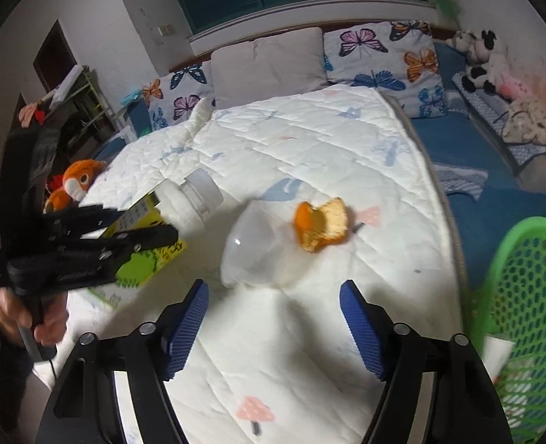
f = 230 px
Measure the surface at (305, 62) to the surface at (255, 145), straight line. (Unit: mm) 794 mm
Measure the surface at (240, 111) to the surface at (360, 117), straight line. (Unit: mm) 262 mm
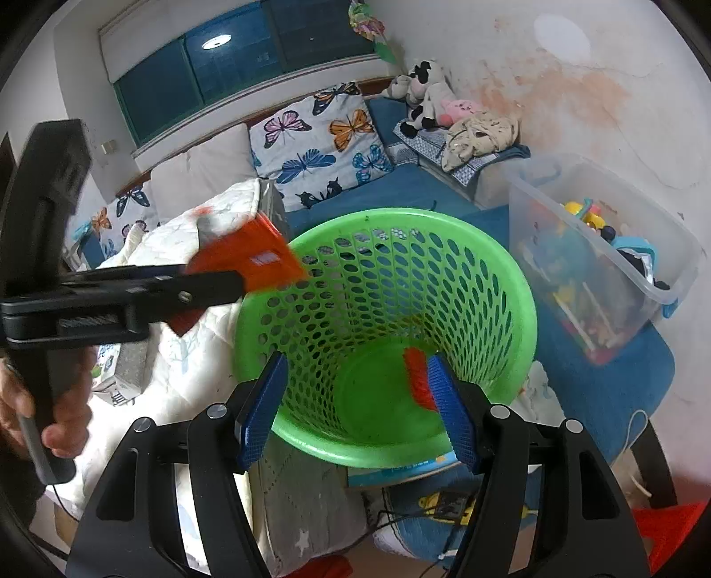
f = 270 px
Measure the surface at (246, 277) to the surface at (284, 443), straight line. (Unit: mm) 146 mm
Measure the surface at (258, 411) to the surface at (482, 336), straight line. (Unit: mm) 266 mm
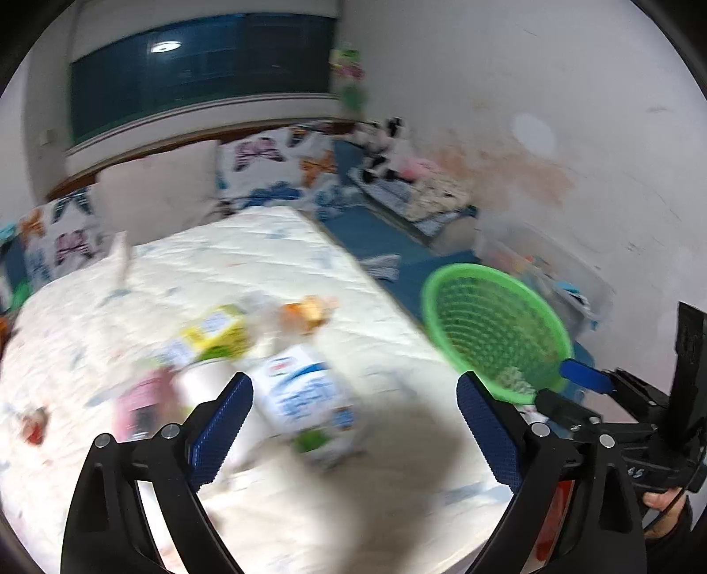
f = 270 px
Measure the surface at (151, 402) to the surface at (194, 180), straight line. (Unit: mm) 1065 mm
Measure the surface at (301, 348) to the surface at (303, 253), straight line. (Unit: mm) 238 mm
